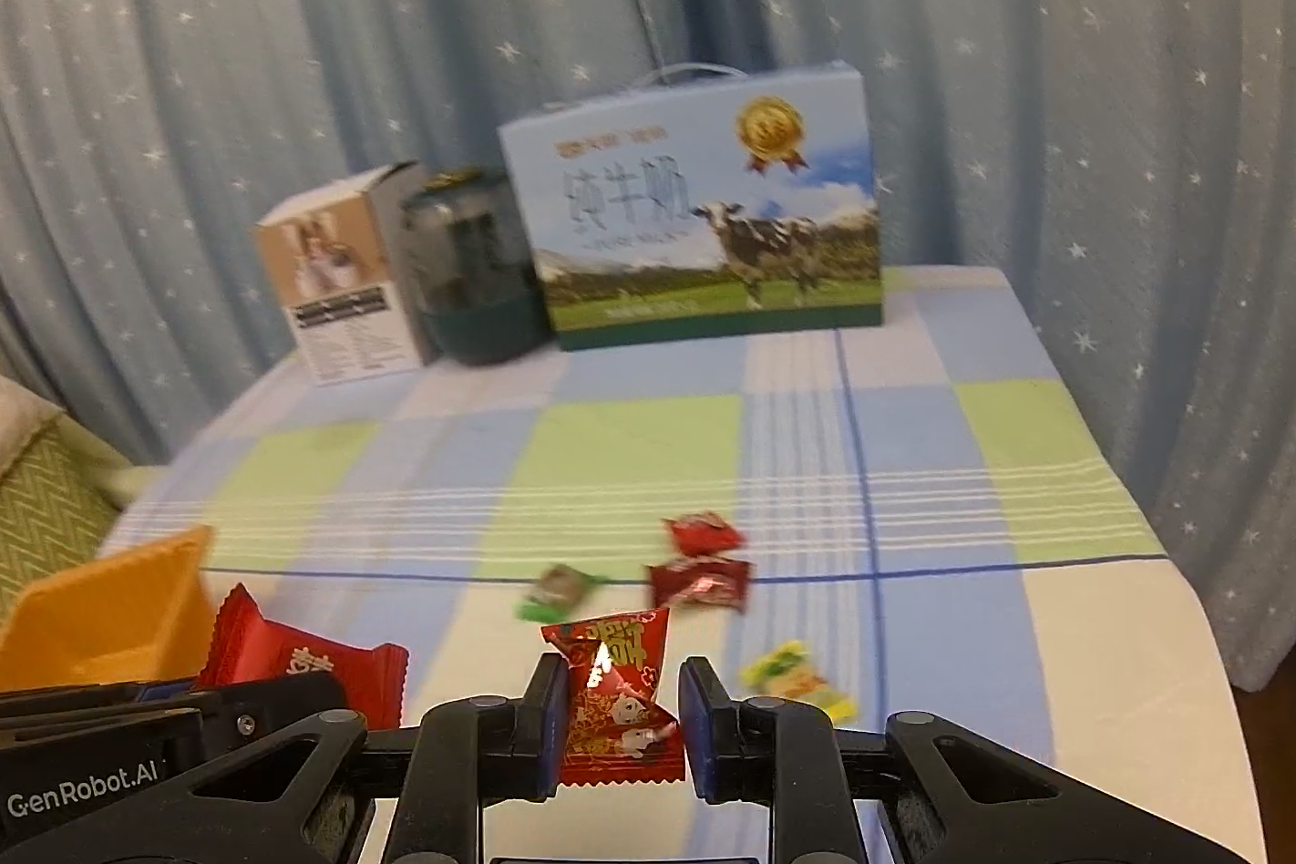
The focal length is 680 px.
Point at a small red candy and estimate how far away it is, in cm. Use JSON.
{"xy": [698, 534], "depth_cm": 34.8}
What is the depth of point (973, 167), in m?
0.554
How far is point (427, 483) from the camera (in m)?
0.467
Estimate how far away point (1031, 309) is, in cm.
65.0
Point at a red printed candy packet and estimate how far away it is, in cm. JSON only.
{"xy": [622, 736], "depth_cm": 13.3}
